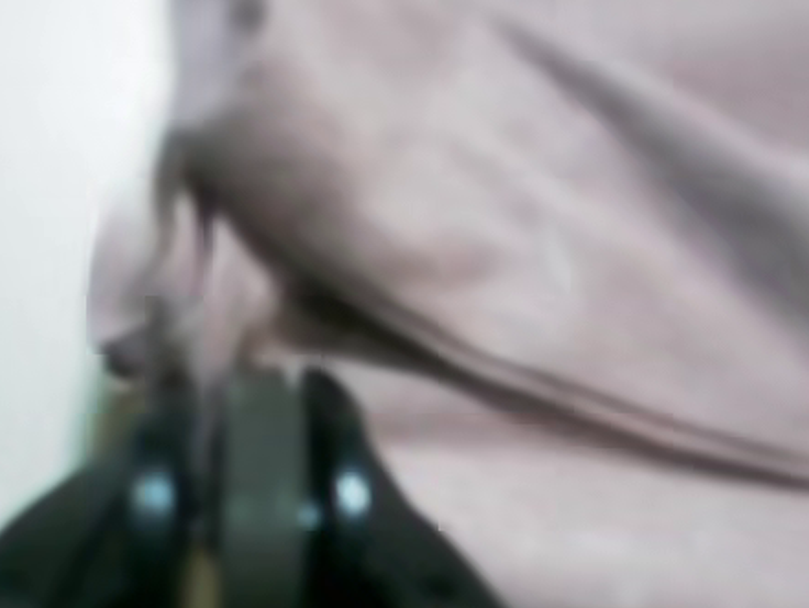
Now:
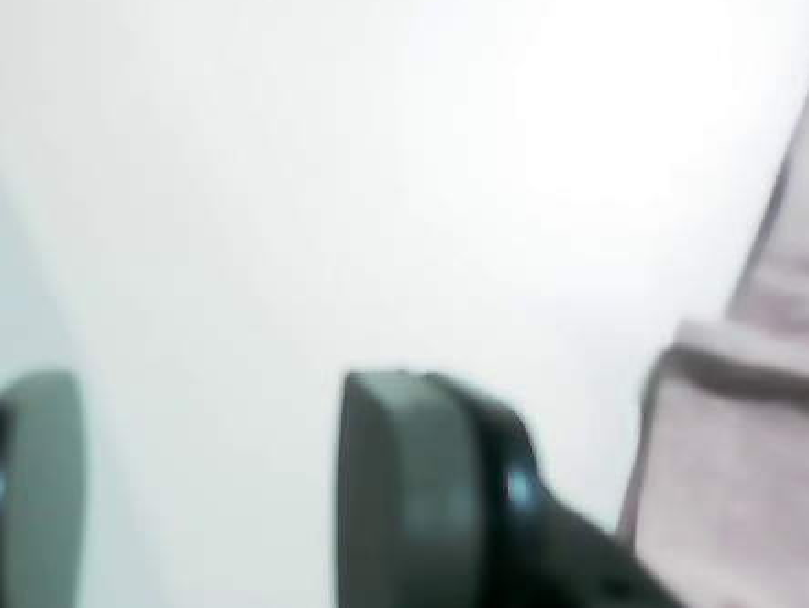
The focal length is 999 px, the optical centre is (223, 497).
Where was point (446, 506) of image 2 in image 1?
moved
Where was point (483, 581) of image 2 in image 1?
on the gripper
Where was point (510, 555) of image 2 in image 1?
on the gripper
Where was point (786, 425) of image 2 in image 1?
out of view
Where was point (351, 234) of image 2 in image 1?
out of view
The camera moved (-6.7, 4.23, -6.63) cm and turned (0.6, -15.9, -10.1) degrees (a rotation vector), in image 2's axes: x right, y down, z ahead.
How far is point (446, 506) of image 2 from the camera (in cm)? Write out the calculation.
In image 1: it moved, so can't triangulate
Depth by eye ~ 8.7 cm
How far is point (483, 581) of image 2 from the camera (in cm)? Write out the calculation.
In image 1: it moves with the camera, so can't triangulate
Depth by eye ~ 8.8 cm
